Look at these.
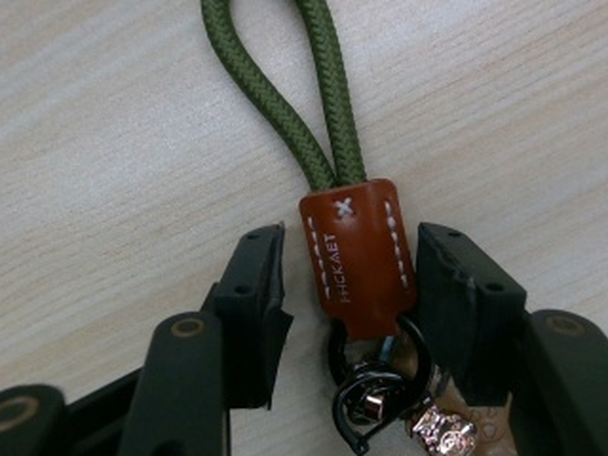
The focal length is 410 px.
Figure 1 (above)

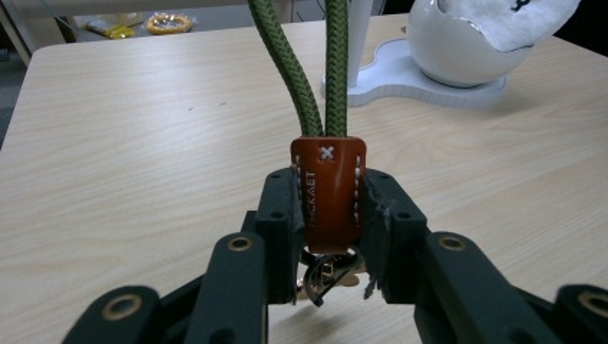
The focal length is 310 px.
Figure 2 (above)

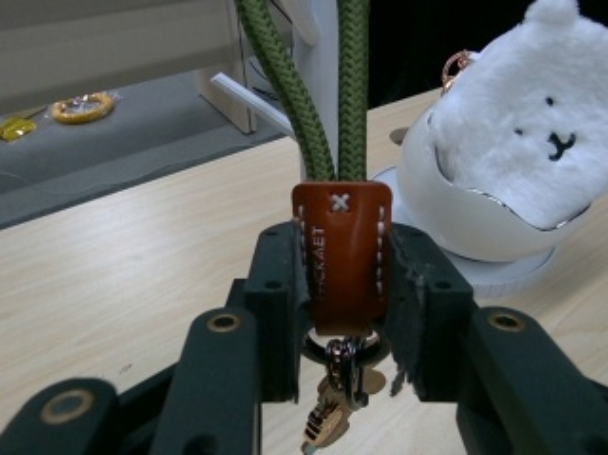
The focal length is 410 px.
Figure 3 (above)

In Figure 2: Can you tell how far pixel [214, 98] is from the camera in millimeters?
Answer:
327 millimeters
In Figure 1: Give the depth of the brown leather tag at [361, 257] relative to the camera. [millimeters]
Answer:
98 millimeters
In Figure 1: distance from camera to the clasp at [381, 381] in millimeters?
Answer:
93 millimeters
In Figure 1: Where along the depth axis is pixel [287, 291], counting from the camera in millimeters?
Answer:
112 millimeters
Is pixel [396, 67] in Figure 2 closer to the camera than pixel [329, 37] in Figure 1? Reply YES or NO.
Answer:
NO
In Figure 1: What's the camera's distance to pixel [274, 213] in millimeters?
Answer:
110 millimeters
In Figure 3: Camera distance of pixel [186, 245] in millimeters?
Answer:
350 millimeters
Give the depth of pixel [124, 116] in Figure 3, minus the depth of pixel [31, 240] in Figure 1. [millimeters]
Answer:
1835 millimeters
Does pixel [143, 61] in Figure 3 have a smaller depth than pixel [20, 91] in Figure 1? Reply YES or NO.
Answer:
NO
